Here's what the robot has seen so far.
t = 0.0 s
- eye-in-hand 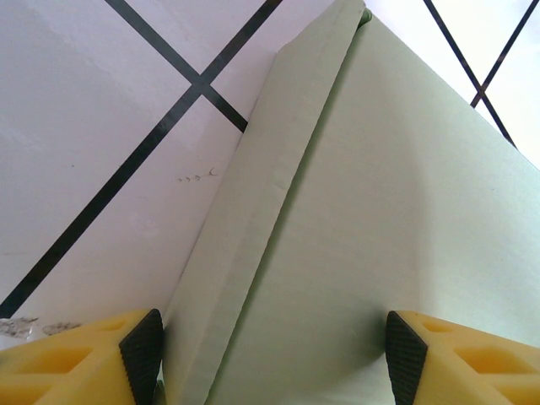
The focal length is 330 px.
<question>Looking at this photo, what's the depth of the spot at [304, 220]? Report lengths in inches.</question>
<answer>3.1</answer>
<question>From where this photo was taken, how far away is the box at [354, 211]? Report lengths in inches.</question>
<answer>3.4</answer>
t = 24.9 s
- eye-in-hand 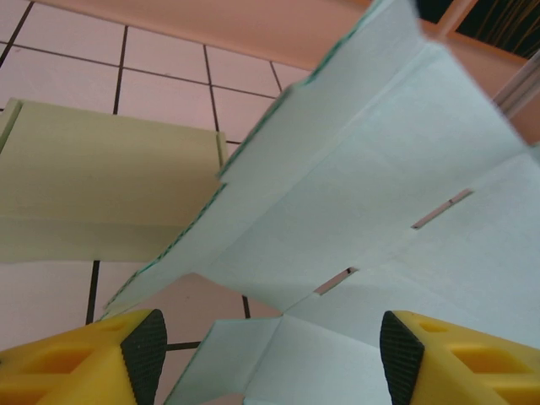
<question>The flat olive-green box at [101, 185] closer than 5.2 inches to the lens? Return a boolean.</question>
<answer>false</answer>
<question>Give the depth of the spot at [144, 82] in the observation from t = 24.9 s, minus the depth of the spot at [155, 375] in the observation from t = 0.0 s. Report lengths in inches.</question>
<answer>10.7</answer>
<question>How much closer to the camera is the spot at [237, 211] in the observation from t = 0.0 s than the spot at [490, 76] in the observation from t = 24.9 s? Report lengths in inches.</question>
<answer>22.7</answer>
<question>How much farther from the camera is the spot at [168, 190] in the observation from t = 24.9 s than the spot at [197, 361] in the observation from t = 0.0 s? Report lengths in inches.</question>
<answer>6.3</answer>
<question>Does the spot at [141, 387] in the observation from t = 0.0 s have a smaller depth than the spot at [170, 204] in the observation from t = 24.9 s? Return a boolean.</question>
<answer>true</answer>
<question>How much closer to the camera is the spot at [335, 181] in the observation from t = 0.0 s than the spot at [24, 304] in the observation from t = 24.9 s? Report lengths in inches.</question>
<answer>4.3</answer>
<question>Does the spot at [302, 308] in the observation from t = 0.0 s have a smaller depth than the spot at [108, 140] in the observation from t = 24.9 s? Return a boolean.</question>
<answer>true</answer>
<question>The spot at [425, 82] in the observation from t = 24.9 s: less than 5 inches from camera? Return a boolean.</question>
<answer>true</answer>
